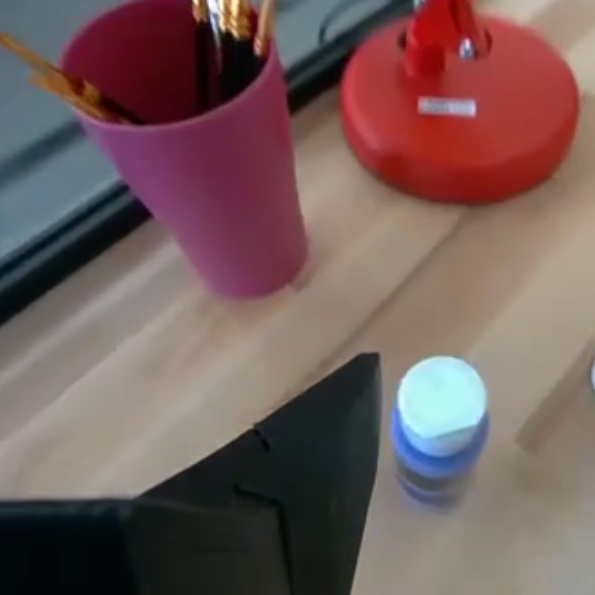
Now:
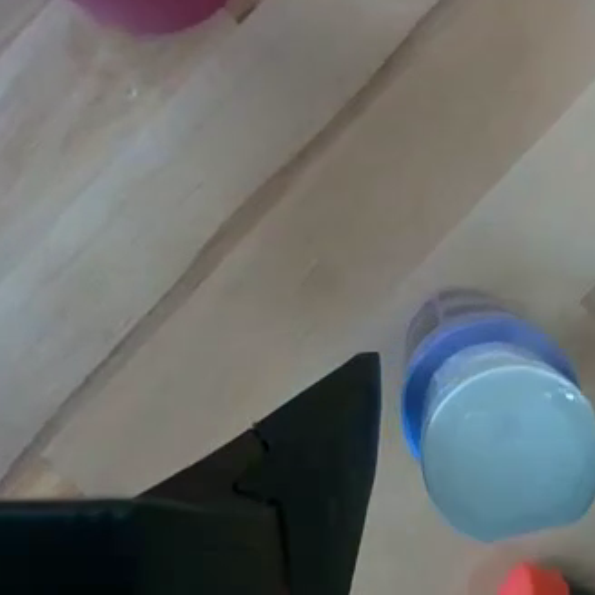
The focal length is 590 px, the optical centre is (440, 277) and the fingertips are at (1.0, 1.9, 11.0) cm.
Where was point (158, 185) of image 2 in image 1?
[240, 380]
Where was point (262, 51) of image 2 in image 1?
[310, 305]
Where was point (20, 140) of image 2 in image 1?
[159, 360]
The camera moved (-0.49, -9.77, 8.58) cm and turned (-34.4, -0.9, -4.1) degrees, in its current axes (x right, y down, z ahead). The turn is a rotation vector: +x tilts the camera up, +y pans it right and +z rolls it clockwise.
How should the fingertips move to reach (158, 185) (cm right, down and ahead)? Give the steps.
Same point in image 1: (240, 380)
Lens distortion: small
Without the rotation = (240, 380) rotated by (34.4, 0.9, 4.1) degrees = (239, -8)
Parallax in y = -8 − 185 = -193 px
Pixels from centre = -8 − 277 = -285 px
Depth = (focal length × move down − pixels from centre × move ahead) / parallax = (590 × (-9.77) − (-285) × 8.58) / (-193) = (-5764.3 − (-2445.3)) / (-193) = -3319 / (-193) = 17.2 cm
Right of the camera = (x − centre x) × depth / focal length = (158 − 440) × 17.2 / 590 = -8.2 cm
Down from the camera = (y − centre y) × depth / focal length = (185 − 277) × 17.2 / 590 = -2.7 cm
From the fingertips = (right, down, depth) − fingertips = (-8.2, -2.7, 17.2) − (1.0, 1.9, 11.0) = (-9.2, -4.6, 6.2) cm
Would closing now pinch that exact spot? no
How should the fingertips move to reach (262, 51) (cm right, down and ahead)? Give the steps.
Same point in image 1: (310, 305)
Lens distortion: small
Without the rotation = (310, 305) rotated by (34.4, 0.9, 4.1) degrees = (310, -98)
Parallax in y = -98 − 51 = -149 px
Pixels from centre = -98 − 277 = -375 px
Depth = (focal length × move down − pixels from centre × move ahead) / parallax = (590 × (-9.77) − (-375) × 8.58) / (-149) = (-5764.3 − (-3217.5)) / (-149) = -2546.8 / (-149) = 17.1 cm
Right of the camera = (x − centre x) × depth / focal length = (262 − 440) × 17.1 / 590 = -5.2 cm
Down from the camera = (y − centre y) × depth / focal length = (51 − 277) × 17.1 / 590 = -6.6 cm
From the fingertips = (right, down, depth) − fingertips = (-5.2, -6.6, 17.1) − (1.0, 1.9, 11.0) = (-6.2, -8.5, 6.1) cm
Would closing now pinch that exact spot? no
